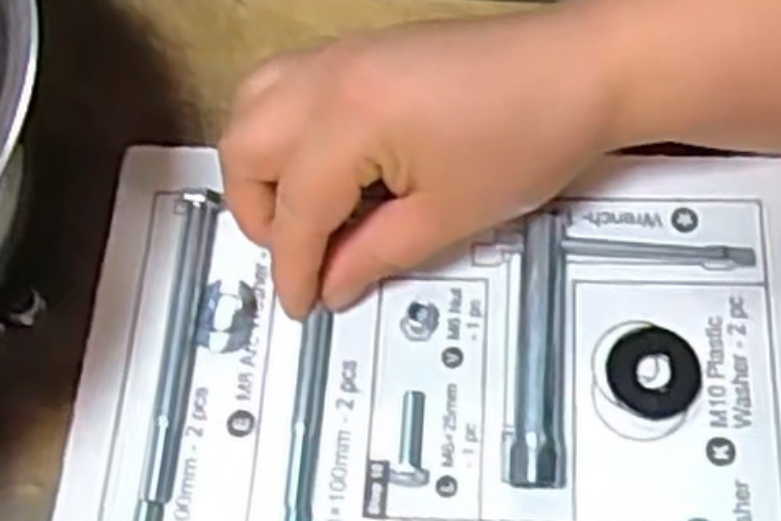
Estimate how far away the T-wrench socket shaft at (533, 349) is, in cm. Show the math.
Edges: (538, 214), (535, 488)
Real size ≈ 8.9 cm
Size in pixels = √((538 - 535)² + (488 - 214)²) = 274 px
Focal length ≈ 1100 px
Distance = focal length × real size / size in pixels = 1100 × 8.9 / 274 = 35.7 cm
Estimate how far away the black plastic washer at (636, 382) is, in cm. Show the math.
Edges: (605, 374), (702, 374)
Real size ≈ 3.1 cm
Size in pixels = 702 - 605 = 97 px
Distance = focal length × real size / size in pixels = 1100 × 3.1 / 97 = 35.2 cm
